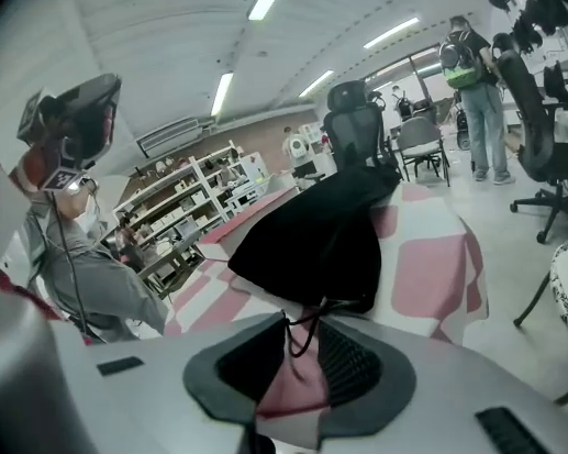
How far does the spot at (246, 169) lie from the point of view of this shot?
398.7 cm

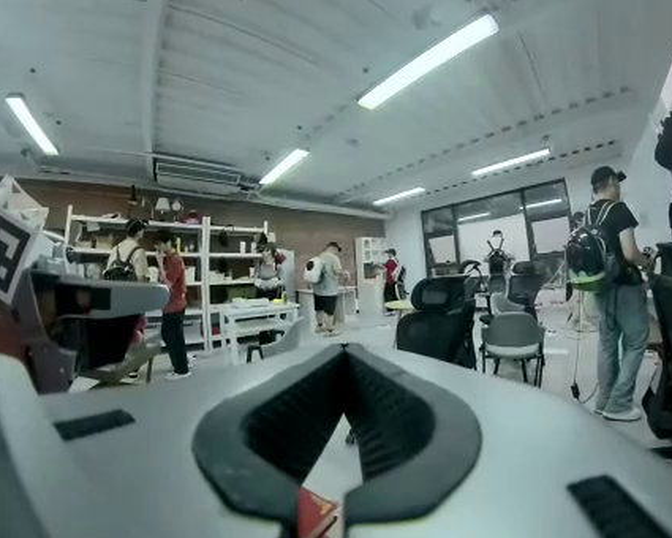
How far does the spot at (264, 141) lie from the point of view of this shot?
287.4 cm

